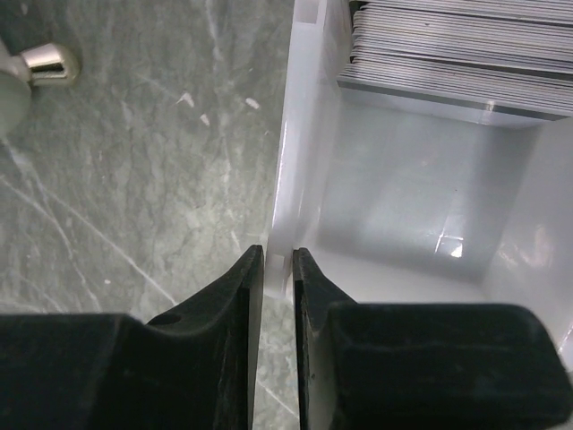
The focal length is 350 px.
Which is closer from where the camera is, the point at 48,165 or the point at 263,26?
the point at 263,26

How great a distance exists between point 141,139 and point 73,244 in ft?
0.371

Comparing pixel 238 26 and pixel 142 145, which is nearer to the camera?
pixel 238 26

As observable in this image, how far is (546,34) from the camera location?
0.129m

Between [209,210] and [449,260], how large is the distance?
5.98 inches

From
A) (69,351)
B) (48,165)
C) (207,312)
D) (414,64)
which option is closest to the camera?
(69,351)

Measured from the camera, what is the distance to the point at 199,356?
50 millimetres

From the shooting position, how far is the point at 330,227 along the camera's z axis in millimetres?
214

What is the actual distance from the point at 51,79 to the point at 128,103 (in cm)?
4.2

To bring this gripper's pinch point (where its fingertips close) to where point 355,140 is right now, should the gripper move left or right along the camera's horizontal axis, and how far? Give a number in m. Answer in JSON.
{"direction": "right", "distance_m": 0.038}

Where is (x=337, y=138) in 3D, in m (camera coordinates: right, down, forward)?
(0.024, -0.041, 0.196)

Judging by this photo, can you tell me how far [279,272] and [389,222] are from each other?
9.0 cm

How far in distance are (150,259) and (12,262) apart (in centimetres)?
13.9

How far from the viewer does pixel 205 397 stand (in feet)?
0.198

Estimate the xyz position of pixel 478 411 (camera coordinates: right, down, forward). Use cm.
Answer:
(1.5, 1.6, 2.9)

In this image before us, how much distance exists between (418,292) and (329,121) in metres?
0.116

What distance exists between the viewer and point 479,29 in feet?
0.435

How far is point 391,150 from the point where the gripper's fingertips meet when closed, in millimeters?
86

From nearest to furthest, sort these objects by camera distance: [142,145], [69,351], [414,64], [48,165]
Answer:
[69,351]
[414,64]
[142,145]
[48,165]

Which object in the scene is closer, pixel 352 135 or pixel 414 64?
pixel 414 64

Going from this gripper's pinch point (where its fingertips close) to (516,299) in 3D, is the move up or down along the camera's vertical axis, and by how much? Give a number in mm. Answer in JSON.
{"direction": "down", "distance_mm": 34}

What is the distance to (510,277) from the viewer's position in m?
0.200

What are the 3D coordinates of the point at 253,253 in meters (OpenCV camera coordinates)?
(-0.015, 0.016, 0.138)

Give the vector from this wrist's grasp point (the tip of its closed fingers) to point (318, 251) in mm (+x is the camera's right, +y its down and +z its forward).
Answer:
(19, 7, 69)

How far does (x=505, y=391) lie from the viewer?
0.029 metres

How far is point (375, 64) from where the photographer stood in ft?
0.471

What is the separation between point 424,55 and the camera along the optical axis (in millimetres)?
139
